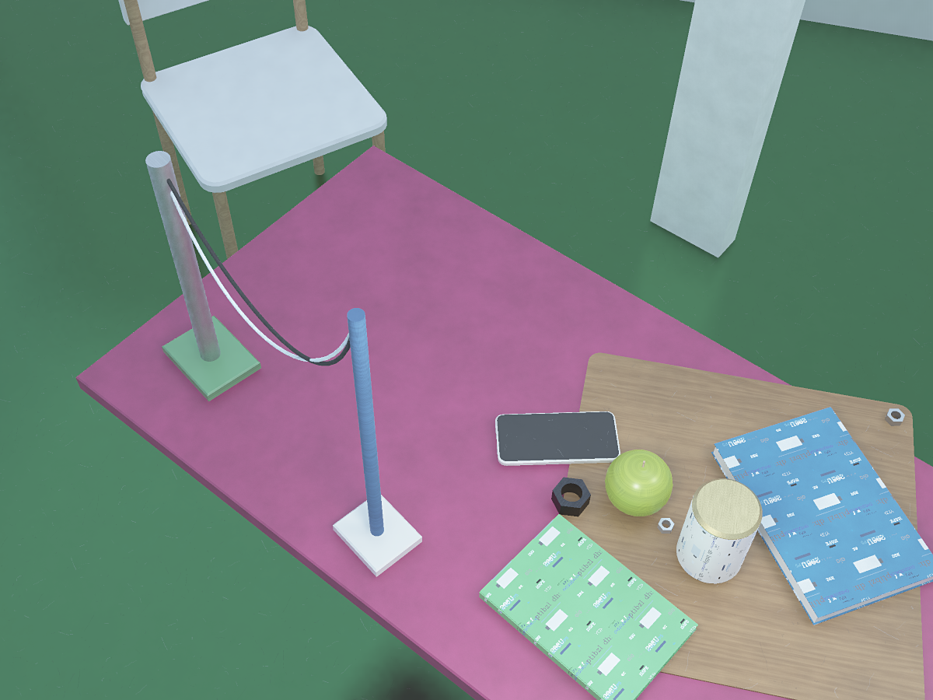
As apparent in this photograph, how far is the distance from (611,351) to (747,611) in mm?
381

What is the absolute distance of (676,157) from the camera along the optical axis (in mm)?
2706

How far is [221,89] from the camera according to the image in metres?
2.502

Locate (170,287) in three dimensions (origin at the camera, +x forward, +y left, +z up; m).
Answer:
(2.745, 0.730, 0.154)

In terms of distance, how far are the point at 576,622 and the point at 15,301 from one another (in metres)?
1.987

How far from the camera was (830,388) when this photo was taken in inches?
101.76

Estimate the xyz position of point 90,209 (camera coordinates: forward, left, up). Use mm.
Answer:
(2907, 982, 367)

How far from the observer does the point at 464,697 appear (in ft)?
6.955

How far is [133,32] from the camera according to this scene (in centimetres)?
241.2

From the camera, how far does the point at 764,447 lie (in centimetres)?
132.6

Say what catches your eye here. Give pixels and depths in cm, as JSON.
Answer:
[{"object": "nut", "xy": [897, 414], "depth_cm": 137.6}]

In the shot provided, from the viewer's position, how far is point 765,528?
4.130 ft

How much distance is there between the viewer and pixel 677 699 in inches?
45.57

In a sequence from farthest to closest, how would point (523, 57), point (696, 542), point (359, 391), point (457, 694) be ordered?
point (523, 57)
point (457, 694)
point (696, 542)
point (359, 391)

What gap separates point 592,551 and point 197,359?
1.802ft

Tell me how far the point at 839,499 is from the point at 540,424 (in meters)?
0.357

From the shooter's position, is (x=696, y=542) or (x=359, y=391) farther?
(x=696, y=542)

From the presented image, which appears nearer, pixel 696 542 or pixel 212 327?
pixel 696 542
